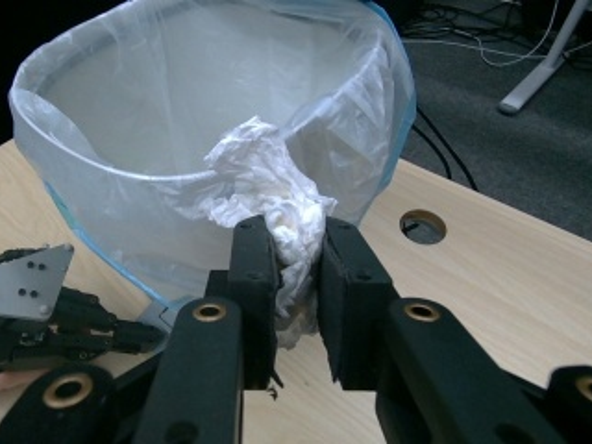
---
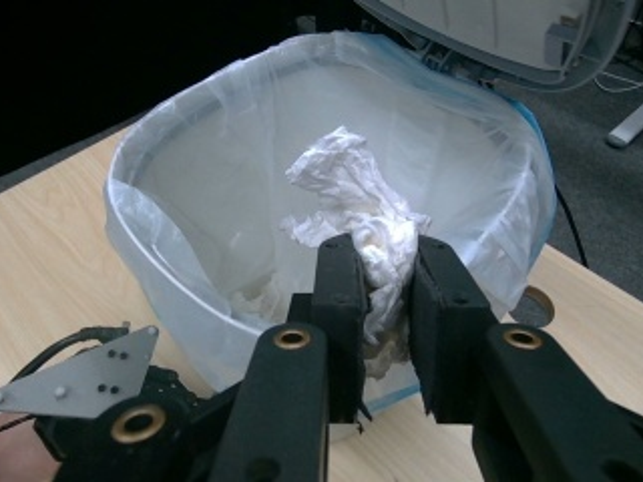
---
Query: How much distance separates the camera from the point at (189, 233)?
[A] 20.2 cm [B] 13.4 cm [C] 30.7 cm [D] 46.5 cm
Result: [C] 30.7 cm
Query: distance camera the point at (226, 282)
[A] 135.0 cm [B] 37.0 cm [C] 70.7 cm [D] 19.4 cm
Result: [B] 37.0 cm
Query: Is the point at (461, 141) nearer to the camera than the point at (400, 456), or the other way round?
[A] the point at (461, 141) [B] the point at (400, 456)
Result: [A] the point at (461, 141)
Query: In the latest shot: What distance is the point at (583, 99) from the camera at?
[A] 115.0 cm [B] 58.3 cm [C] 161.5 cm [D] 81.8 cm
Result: [C] 161.5 cm
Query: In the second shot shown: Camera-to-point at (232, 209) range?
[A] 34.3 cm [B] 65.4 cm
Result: [A] 34.3 cm
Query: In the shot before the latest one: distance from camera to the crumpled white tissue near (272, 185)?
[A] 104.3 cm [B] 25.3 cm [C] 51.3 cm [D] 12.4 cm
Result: [D] 12.4 cm
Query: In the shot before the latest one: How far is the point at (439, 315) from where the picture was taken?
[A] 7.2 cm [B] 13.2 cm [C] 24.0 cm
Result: [A] 7.2 cm
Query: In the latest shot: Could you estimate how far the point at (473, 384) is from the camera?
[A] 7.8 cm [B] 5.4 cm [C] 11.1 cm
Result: [A] 7.8 cm
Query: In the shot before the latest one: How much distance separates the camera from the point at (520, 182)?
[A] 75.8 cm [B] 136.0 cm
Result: [B] 136.0 cm
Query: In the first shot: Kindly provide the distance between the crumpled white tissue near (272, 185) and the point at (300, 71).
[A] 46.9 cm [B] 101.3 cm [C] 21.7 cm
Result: [C] 21.7 cm
